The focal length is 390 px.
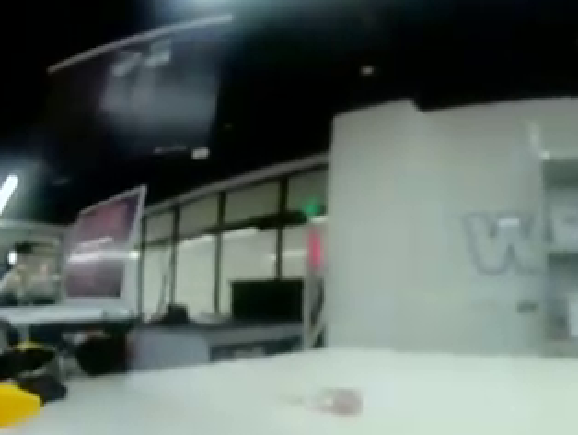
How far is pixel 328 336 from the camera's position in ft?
9.89

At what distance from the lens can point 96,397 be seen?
1.743 ft

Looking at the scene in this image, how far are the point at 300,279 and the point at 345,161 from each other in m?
1.06

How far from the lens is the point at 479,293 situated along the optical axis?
2546 mm

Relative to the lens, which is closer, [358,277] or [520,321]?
[520,321]

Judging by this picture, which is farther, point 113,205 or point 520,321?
point 520,321

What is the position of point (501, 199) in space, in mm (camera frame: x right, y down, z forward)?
(1562, -185, 2608)

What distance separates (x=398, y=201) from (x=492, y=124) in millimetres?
1004

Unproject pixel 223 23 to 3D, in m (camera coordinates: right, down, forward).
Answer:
(-0.170, -0.442, 0.801)

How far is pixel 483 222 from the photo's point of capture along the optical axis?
2.65 m

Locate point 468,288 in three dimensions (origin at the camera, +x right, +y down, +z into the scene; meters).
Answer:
(1.312, 0.500, 2.603)

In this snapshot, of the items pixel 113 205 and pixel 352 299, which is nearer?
pixel 113 205

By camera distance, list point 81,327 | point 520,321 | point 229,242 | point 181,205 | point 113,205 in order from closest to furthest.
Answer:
point 81,327, point 113,205, point 520,321, point 229,242, point 181,205

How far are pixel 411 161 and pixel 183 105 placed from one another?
2.51 meters

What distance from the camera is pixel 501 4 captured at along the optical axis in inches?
76.99

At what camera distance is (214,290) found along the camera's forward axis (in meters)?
4.62

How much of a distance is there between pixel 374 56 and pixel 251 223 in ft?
7.80

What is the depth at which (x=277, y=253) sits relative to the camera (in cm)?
420.1

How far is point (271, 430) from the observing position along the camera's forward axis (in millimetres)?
413

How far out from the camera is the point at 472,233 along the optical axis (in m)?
2.68

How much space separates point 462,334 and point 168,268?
3.98 metres

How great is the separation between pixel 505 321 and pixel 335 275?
4.517ft

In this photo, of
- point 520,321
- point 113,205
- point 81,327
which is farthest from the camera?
point 520,321
